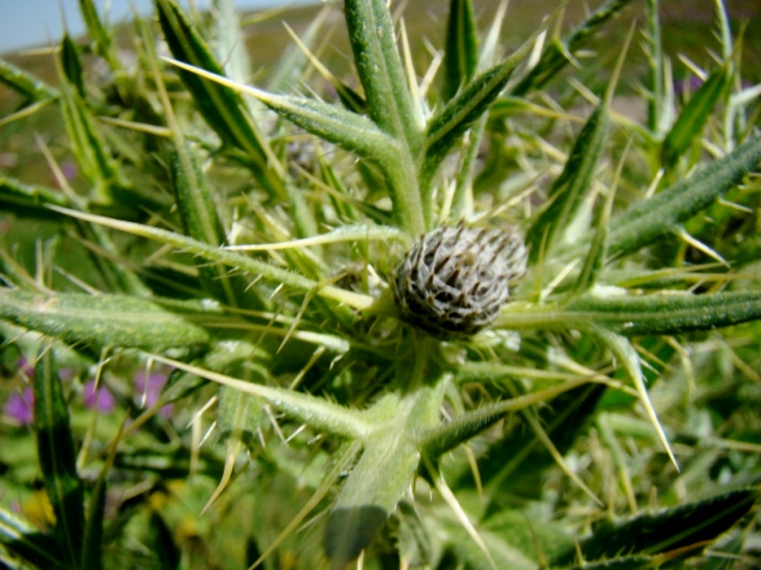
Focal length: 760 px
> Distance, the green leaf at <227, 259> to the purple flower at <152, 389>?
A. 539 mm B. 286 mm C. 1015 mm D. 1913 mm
B.
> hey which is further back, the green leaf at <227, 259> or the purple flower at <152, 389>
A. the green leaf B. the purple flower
B.
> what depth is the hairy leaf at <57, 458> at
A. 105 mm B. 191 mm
B.
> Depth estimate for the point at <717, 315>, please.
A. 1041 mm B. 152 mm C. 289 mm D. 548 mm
B.
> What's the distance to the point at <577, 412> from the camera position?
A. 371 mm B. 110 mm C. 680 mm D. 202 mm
D.
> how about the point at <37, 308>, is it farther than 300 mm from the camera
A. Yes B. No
B.
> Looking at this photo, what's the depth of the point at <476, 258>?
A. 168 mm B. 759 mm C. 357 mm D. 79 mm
A.
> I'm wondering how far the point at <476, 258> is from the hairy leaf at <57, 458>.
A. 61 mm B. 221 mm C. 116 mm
C.
